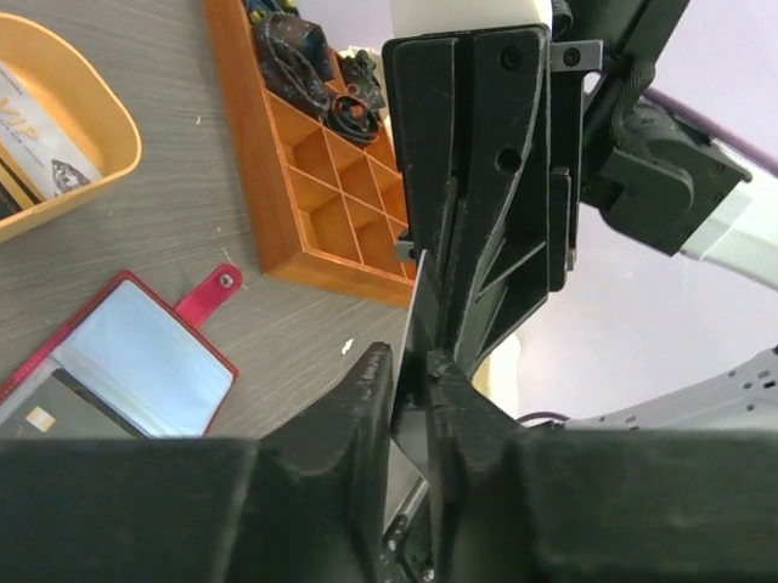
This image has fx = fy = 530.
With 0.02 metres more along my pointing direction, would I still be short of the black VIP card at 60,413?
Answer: Yes
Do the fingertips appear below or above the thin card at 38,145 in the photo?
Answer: Below
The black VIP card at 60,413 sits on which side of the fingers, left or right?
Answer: Left
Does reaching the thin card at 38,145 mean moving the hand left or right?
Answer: Left
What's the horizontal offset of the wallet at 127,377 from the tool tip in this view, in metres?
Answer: Left: 0.161 metres
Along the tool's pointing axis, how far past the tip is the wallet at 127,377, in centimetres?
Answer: 7.2 centimetres
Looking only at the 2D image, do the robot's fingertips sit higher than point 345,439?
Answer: Yes
